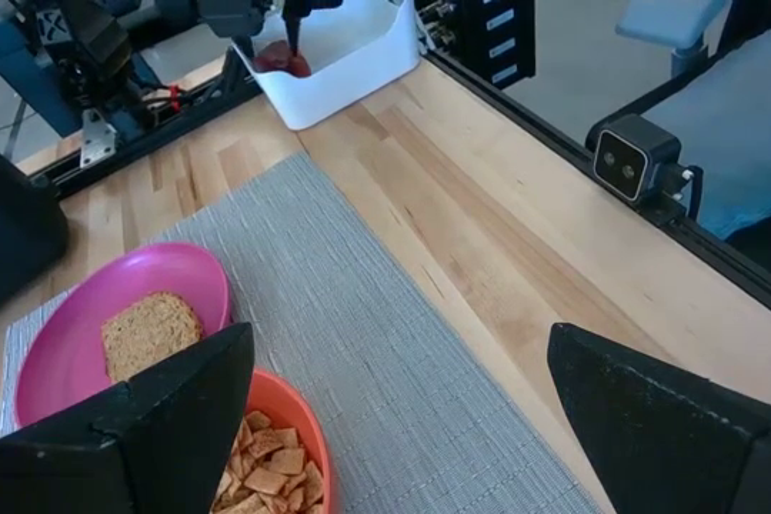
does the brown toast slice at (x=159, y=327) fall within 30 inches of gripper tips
yes

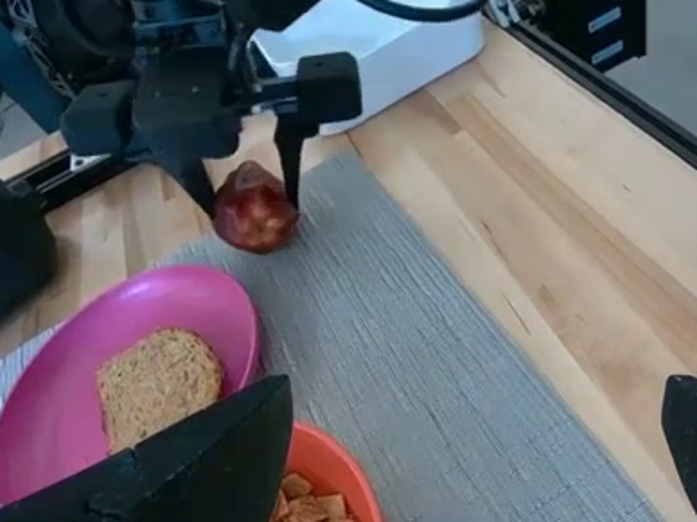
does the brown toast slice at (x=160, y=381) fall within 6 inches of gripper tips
no

